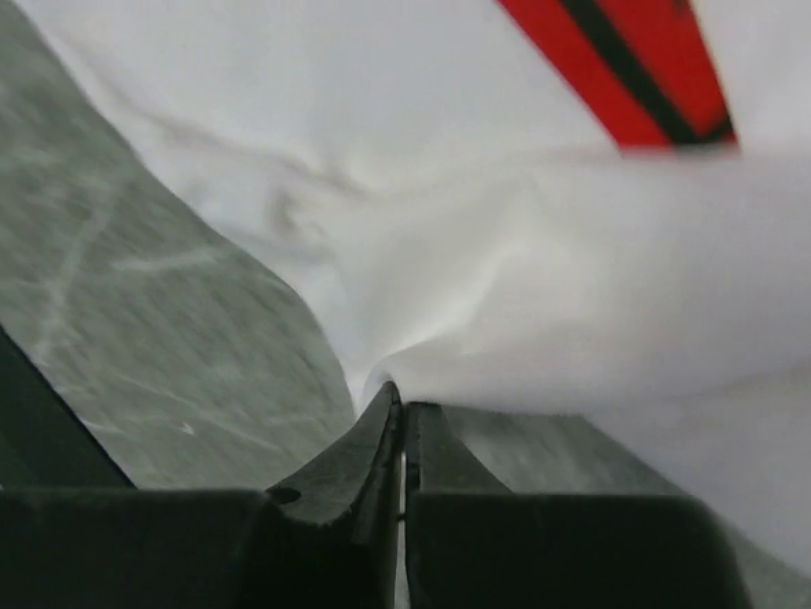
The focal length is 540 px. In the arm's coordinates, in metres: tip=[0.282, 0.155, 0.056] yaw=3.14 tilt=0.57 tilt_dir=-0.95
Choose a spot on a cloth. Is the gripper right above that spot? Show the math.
Cloth: pixel (485, 257)
Spot straight below the gripper: (426, 371)
Gap right in the image ≈ 0.012 m
Gap up in the image ≈ 0.031 m
Image right, in the arm's axes = (cos(yaw), sin(yaw)) = (cos(3.14), sin(3.14)) = (-1.000, 0.002)
Image up, in the arm's axes = (-sin(yaw), cos(yaw)) = (-0.002, -1.000)
Move = gap right * image right + gap up * image up = 0.012 * (-1.000, 0.002) + 0.031 * (-0.002, -1.000) = (-0.012, -0.031) m
Target = tip + move = (0.282, 0.155) + (-0.012, -0.031) = (0.270, 0.124) m
Length of the move = sqrt((-0.012)^2 + (-0.031)^2) = 0.033 m
Lined up (within 0.02 m)? 0.033 >= 0.02, so no
